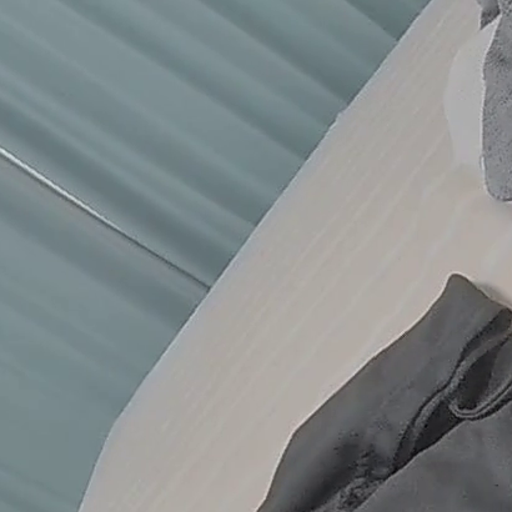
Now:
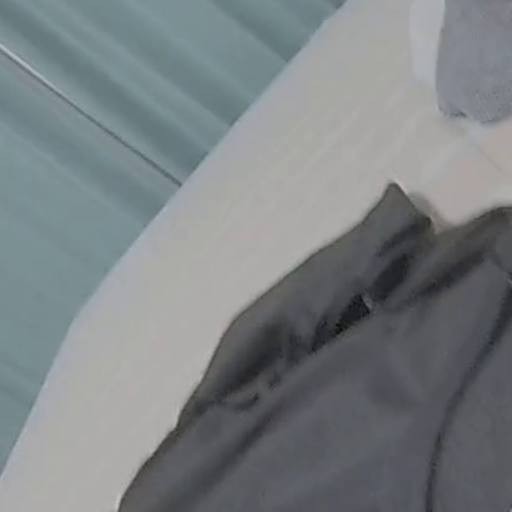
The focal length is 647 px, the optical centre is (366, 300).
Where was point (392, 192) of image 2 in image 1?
[458, 285]
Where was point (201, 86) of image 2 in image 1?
[225, 191]
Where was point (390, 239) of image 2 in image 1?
[471, 337]
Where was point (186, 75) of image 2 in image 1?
[206, 180]
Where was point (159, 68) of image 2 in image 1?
[178, 175]
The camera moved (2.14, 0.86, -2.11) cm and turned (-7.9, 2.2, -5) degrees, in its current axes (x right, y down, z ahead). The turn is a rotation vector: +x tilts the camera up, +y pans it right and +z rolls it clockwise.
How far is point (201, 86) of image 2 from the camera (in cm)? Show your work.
Match in image 1: (225, 191)
Lens distortion: too large to triangulate
Estimated depth ~ 152.3 cm
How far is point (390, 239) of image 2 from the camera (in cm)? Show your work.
Match in image 1: (471, 337)
Lens distortion: small
With the camera's turn undone = (471, 337) rotated by (7.9, -2.2, 5) degrees = (446, 256)
Shift in x = 446 - 390 = 56 px
Pixels from centre = 446 - 366 = 80 px
Depth = (focal length * move right - pixels from centre * move ahead) / shift = (647 * 2.14 - 80 * (-2.11)) / 56 = (1384.58 - (-168.8)) / 56 = 1553.38 / 56 = 27.7 cm
